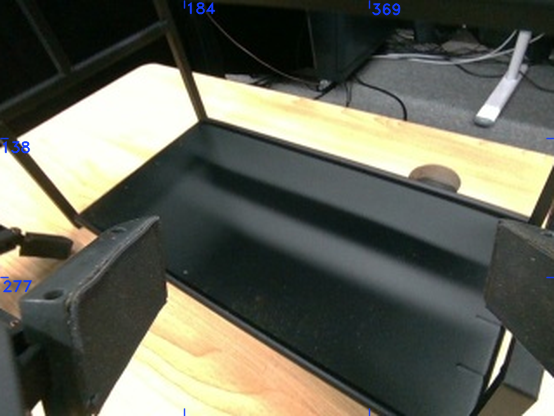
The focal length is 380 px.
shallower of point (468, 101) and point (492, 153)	point (492, 153)
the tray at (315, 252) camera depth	29.8 centimeters
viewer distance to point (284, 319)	26.2 centimeters
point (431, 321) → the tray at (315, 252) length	9.8 centimeters
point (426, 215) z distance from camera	30.4 centimeters
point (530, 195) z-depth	31.6 centimeters
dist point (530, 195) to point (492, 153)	6.2 centimeters
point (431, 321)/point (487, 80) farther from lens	point (487, 80)
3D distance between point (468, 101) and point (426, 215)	152.3 centimeters
